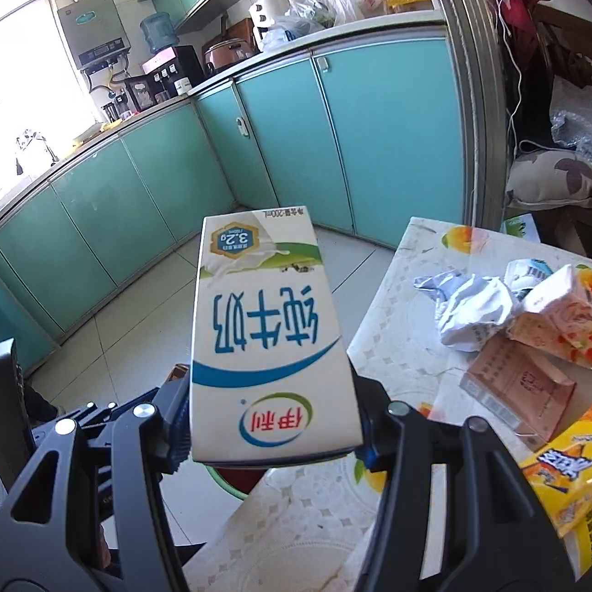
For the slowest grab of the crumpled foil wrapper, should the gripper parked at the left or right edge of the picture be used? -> Left.
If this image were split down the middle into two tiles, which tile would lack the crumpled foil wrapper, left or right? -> Left.
